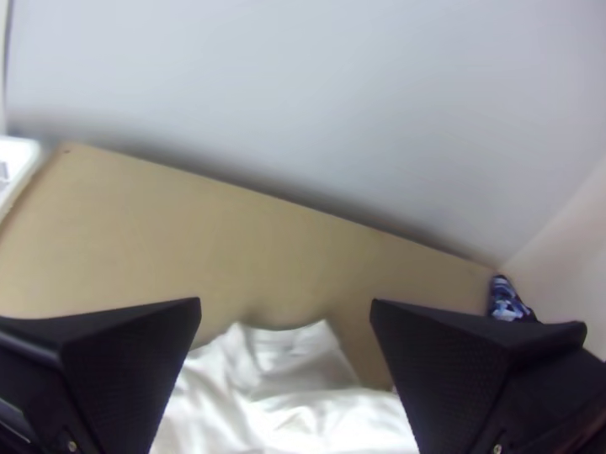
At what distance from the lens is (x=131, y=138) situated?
1.829 ft

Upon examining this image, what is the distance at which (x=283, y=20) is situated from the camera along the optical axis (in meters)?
0.418

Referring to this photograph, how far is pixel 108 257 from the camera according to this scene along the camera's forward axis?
0.282 meters

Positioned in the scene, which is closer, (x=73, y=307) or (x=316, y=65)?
(x=73, y=307)

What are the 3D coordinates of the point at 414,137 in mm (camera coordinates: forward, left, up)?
(602, -253, 202)

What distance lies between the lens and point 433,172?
0.679 metres

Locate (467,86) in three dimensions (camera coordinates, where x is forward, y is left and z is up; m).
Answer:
(0.503, -0.360, 0.304)

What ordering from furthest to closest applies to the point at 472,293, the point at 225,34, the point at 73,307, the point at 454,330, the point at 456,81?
the point at 472,293 → the point at 456,81 → the point at 225,34 → the point at 73,307 → the point at 454,330

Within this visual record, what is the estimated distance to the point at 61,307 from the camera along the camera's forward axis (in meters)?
0.217

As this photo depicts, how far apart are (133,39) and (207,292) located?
0.498 meters

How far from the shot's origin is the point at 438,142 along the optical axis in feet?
2.006

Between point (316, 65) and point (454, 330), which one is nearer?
point (454, 330)

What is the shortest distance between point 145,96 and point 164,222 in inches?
13.12

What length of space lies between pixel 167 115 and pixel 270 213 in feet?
1.068

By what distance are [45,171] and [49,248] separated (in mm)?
147

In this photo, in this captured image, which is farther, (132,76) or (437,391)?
(132,76)

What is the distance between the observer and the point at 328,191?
2.334 ft

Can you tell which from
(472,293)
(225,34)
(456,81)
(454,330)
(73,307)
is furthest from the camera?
(472,293)

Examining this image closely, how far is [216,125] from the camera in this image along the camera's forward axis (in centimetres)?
56.2

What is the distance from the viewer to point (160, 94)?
19.57 inches

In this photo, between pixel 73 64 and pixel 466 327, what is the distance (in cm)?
73.6

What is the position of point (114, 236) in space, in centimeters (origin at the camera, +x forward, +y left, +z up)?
(30.3, 23.1, -1.1)

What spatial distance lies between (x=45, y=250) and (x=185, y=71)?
40.9 cm
